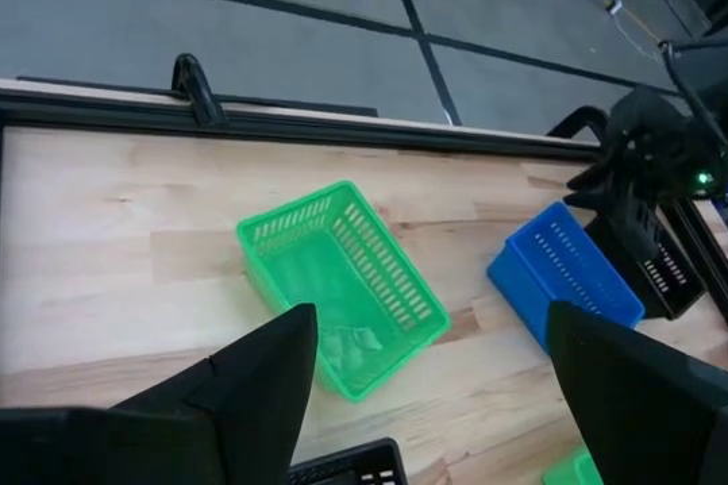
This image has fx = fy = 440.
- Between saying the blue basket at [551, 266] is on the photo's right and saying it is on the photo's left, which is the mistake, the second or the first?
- the second
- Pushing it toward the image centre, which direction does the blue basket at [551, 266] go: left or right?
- left
